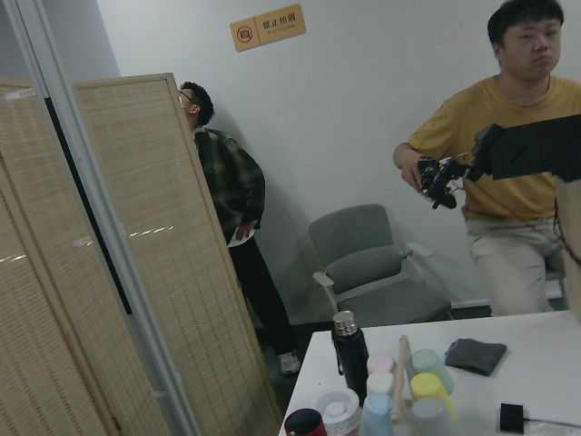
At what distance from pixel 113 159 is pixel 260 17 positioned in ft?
4.241

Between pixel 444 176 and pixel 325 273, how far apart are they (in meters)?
1.179

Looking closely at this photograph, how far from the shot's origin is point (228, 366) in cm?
157.0

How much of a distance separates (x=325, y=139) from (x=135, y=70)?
3.668 ft

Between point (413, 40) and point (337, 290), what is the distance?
50.94 inches

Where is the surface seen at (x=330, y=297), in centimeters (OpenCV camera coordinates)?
(19.9, 38.4, 210.5)

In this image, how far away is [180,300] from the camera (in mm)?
1400

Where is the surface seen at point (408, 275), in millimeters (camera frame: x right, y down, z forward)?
(628, 296, 2267)

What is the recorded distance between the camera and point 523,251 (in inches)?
54.88

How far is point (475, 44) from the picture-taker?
6.639 feet

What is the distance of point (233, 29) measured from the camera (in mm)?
2179

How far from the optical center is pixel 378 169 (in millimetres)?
2269

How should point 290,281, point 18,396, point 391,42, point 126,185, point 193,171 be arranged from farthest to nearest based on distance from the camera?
point 290,281 > point 391,42 > point 193,171 > point 126,185 > point 18,396

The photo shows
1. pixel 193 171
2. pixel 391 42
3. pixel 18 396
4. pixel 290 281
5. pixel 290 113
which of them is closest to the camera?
pixel 18 396

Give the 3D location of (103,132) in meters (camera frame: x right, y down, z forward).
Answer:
(-0.536, -0.252, 1.204)

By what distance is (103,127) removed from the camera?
47.46 inches

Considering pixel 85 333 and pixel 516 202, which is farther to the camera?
pixel 516 202

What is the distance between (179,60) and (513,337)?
2.038 m

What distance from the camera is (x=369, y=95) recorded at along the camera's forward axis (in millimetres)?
2167

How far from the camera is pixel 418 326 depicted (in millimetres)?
1238

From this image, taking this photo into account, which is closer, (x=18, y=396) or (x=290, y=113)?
(x=18, y=396)

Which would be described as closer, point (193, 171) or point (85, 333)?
point (85, 333)

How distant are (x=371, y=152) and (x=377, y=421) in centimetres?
169.8
